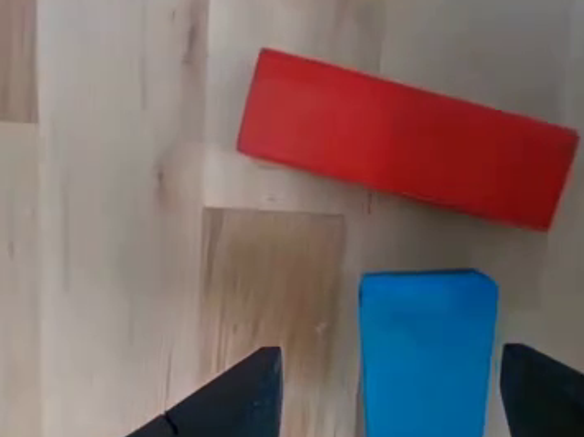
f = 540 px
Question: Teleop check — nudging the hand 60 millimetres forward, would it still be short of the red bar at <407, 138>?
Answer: nope

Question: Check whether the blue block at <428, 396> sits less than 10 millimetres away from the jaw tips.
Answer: nope

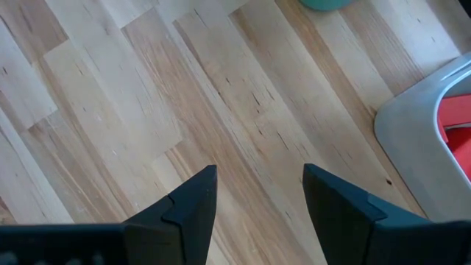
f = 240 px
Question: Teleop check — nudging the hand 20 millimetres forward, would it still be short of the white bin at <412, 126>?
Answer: yep

